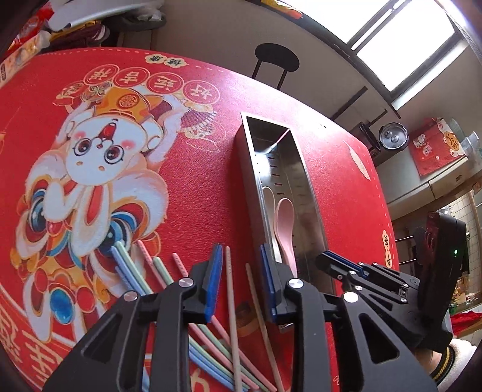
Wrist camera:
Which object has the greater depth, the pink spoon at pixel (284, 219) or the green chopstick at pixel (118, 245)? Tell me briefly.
It's the pink spoon.
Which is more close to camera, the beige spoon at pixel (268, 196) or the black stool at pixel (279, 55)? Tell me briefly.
It's the beige spoon.
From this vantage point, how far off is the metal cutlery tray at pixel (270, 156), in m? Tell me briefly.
Around 0.298 m.
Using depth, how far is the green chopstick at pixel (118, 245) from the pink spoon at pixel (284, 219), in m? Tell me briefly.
About 0.195 m apart.
